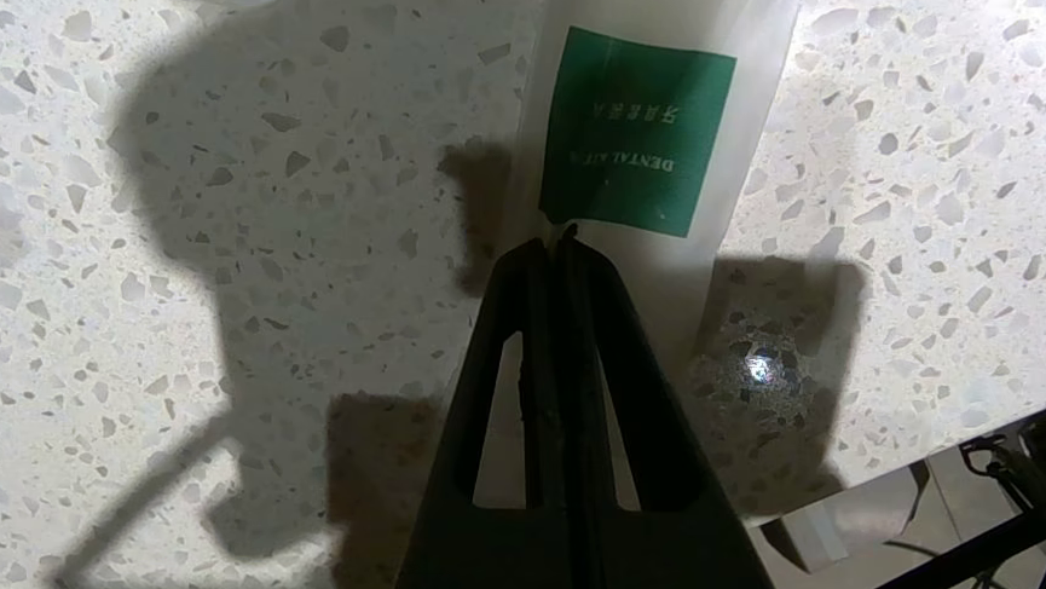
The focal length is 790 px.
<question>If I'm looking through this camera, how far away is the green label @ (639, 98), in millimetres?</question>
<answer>around 118 millimetres</answer>
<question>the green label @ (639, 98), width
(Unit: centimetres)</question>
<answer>around 2.6 centimetres</answer>
